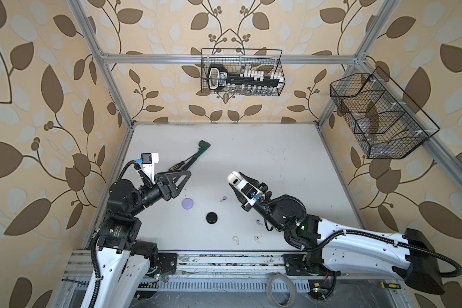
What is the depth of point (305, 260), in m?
0.734
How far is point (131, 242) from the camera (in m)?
0.501
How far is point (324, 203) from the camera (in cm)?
91.0
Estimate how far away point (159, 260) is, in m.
0.755
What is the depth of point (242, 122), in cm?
125.5
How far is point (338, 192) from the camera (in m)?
0.951
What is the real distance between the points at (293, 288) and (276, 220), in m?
0.338
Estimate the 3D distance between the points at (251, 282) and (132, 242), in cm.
47.1
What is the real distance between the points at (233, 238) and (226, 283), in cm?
15.1
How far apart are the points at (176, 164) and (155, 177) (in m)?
0.415
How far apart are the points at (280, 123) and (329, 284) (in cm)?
82.0
